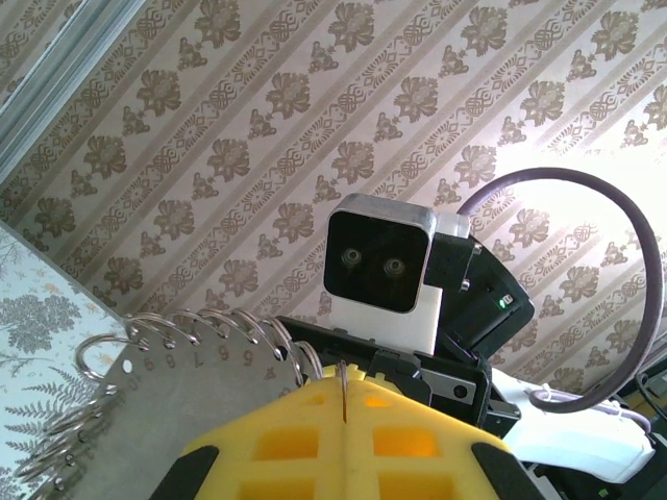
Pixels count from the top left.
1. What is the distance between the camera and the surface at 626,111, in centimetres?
The depth is 62.3 cm.
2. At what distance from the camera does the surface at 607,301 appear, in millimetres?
Maybe 706 mm.
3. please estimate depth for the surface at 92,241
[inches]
The camera is 26.3 in from the surface at 92,241.
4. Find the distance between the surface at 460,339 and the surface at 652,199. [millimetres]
624 mm
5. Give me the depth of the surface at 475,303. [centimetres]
About 23.5 cm.
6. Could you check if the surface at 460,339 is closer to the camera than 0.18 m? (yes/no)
no
